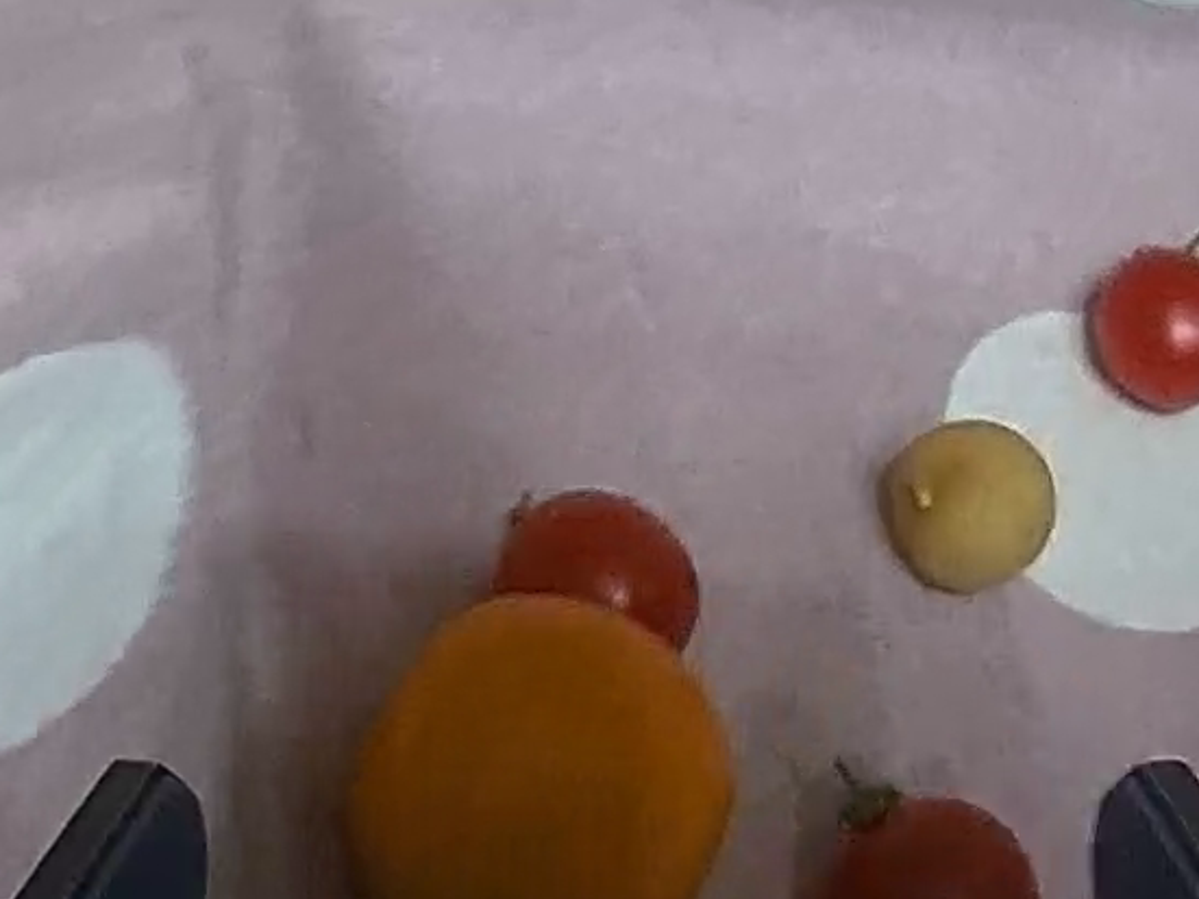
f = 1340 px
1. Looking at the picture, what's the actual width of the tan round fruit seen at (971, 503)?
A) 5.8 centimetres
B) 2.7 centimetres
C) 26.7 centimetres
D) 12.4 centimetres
B
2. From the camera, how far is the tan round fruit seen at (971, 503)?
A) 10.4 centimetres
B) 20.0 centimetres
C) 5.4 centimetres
B
